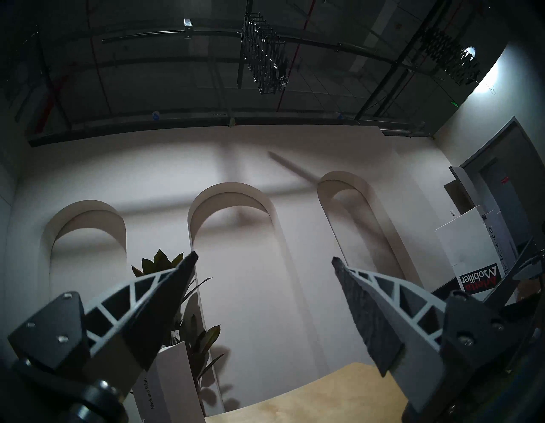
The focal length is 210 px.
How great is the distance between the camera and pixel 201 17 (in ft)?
7.92

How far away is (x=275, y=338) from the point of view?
5.226 ft

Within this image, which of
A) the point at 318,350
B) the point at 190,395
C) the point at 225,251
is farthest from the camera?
the point at 225,251

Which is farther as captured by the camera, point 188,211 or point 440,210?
point 440,210

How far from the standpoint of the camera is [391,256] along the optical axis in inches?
86.51

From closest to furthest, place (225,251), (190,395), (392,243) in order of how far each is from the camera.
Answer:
(190,395)
(225,251)
(392,243)

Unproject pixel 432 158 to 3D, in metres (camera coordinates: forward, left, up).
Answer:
(3.436, -3.071, 0.946)

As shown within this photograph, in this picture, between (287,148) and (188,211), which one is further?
(287,148)

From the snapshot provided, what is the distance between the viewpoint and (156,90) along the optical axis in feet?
10.80

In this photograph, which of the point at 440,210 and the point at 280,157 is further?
the point at 440,210

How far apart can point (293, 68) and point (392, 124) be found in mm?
2144

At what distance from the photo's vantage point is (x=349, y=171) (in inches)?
95.80

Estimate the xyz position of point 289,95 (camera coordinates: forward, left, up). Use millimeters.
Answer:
(4279, -477, 2445)

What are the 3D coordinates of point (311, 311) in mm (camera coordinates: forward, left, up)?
(1575, -348, -799)

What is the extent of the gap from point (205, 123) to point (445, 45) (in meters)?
2.57

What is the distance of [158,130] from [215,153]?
0.69 m

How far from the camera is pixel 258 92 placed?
4.03 meters

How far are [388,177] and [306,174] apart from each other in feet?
3.83

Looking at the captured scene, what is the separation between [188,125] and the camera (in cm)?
225.9

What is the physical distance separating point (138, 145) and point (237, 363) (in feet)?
7.15

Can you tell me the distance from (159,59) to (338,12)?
10.182 feet

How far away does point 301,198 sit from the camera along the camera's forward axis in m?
2.09

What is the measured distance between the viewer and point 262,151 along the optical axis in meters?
2.29
